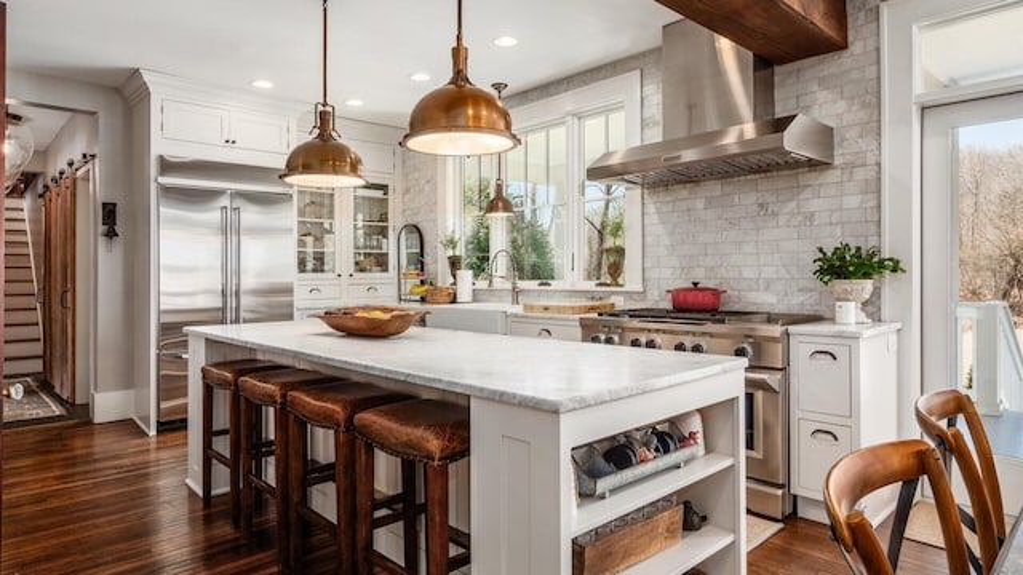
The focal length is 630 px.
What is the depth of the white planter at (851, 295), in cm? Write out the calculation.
Endpoints: (827, 286), (874, 285)
Real span: about 23.1 cm
Apparent span = sqrt((874 - 827)^2 + (286 - 285)^2) = 47 px
Depth = focal length * real span / apparent span = 630 * 23.1 / 47 = 309.6 cm
